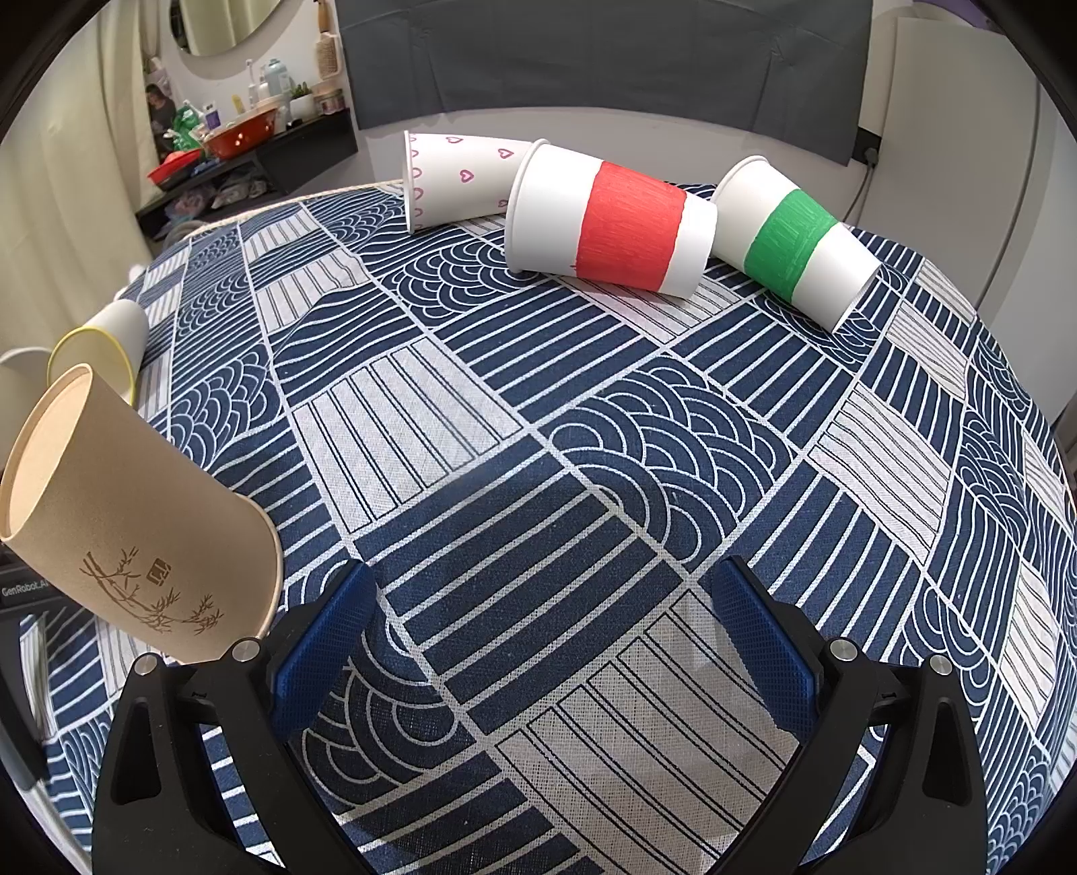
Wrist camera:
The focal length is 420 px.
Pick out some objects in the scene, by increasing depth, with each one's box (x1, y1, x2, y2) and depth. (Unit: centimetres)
red striped paper cup: [506, 143, 717, 298], 15.7 cm
yellow rimmed paper cup: [711, 155, 880, 332], 16.4 cm
paper cup with hearts: [403, 131, 531, 233], 21.2 cm

